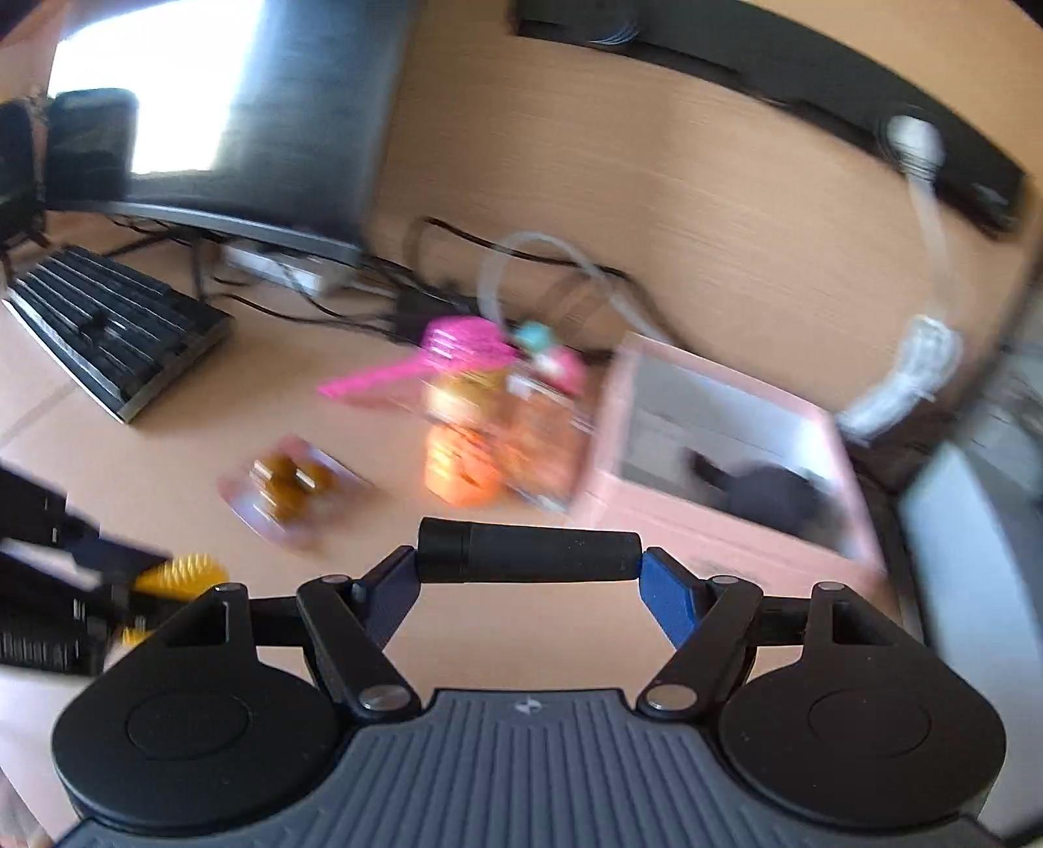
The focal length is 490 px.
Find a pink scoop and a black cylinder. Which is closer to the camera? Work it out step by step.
Pink scoop: at (454, 342), depth ~ 39.0 cm
Black cylinder: at (454, 552), depth ~ 12.2 cm
Depths: 12.2 < 39.0
Closer to the camera: black cylinder
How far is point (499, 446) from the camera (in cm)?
32.2
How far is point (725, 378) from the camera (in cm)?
41.6
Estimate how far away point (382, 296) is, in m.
0.504
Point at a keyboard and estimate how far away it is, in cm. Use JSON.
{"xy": [121, 354], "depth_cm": 29.6}
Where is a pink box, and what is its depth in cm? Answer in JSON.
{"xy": [668, 402], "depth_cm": 44.1}
